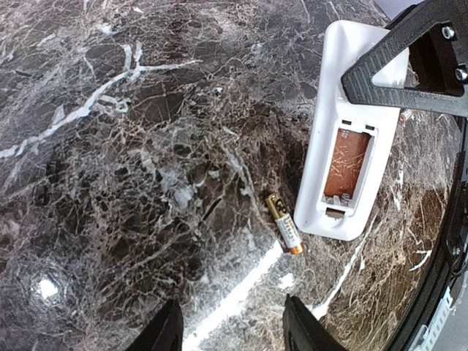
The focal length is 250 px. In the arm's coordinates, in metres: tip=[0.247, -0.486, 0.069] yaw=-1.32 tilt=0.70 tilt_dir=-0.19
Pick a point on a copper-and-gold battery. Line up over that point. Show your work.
Copper-and-gold battery: pixel (275, 202)
Going straight down, the gripper lands at: (203, 283)
Error right in the image ~ 0.047 m
Error up in the image ~ 0.050 m
Image right, in the arm's axes = (cos(yaw), sin(yaw)) = (cos(-1.32), sin(-1.32)) = (0.248, -0.969)
Image up, in the arm's axes = (-sin(yaw), cos(yaw)) = (0.969, 0.248)
Move = error right * image right + error up * image up = 0.047 * (0.248, -0.969) + 0.050 * (0.969, 0.248) = (0.060, -0.033) m
Goal = tip + move = (0.247, -0.486) + (0.060, -0.033) = (0.307, -0.519) m
Length of the move = sqrt(0.060**2 + (-0.033)**2) = 0.068 m
Lined up to begin with (within 0.02 m)? 0.068 >= 0.02, so no
